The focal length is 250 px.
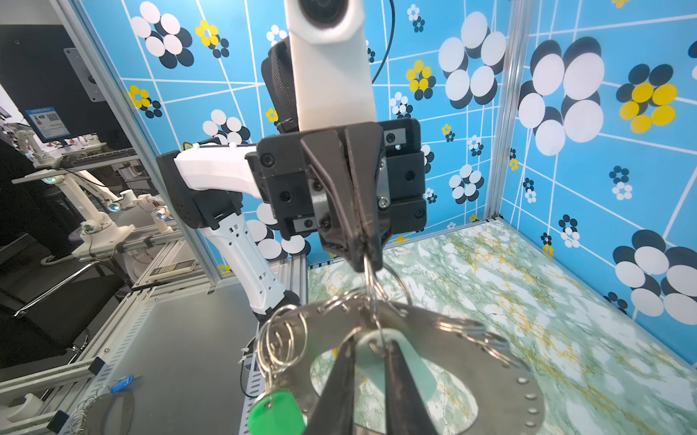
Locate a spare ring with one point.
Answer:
(107, 415)

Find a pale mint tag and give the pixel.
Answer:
(371, 364)

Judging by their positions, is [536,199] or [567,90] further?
[536,199]

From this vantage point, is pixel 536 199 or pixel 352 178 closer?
pixel 352 178

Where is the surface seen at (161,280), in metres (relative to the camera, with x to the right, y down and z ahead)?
(-0.549, 0.175, 0.794)

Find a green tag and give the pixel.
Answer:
[275, 417]

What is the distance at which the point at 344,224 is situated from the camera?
0.114m

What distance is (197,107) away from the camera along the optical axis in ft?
2.015

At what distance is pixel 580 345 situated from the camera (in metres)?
0.420

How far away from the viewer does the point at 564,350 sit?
419mm

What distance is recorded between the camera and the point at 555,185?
62.9 cm

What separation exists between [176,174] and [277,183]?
1.070ft

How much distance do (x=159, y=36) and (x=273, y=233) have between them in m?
0.479

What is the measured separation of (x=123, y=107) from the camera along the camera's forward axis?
59.1 cm

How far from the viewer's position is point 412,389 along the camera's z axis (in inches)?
2.66

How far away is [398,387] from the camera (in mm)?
67

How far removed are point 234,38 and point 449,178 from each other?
2.231 ft

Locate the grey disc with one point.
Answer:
[473,354]

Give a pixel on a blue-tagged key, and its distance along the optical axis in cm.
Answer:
[123,380], 57.9 cm

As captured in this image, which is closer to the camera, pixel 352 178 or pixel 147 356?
pixel 352 178

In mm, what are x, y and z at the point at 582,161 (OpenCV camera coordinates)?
(566, -127, 553)

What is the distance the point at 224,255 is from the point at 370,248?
1.426ft
